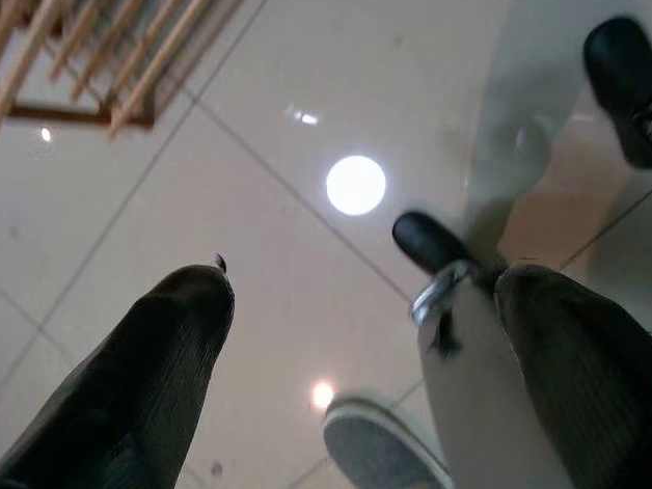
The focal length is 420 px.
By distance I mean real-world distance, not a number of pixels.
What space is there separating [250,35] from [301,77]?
0.10 meters

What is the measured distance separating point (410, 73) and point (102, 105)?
0.48 metres

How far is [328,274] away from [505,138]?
1.118 ft

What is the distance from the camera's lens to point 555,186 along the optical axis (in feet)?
1.97

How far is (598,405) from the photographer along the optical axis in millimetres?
65

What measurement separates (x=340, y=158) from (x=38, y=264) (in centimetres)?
70.1

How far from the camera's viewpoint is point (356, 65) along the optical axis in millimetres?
625

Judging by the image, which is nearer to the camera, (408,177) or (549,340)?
(549,340)

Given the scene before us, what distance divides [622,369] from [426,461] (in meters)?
0.72

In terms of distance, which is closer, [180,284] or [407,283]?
[180,284]

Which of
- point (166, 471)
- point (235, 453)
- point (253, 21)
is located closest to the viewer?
point (166, 471)

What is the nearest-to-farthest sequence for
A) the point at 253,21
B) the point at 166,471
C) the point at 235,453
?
the point at 166,471, the point at 253,21, the point at 235,453

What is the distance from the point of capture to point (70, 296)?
905mm

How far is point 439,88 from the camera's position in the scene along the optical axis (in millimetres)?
607

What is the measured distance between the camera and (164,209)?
0.76m

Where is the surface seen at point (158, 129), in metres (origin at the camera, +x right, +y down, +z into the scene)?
(-0.281, -0.193, 0.709)

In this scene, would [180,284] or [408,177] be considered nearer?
[180,284]

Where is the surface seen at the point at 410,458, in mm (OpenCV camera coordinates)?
(140, 354, 698)

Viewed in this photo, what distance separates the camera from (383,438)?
706 mm

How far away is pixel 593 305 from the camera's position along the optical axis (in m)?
0.07

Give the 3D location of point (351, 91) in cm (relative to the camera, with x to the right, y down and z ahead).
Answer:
(3.8, -23.0, 63.5)

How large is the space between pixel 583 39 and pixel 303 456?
83.7 centimetres

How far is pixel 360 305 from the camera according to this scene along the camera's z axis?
703 mm
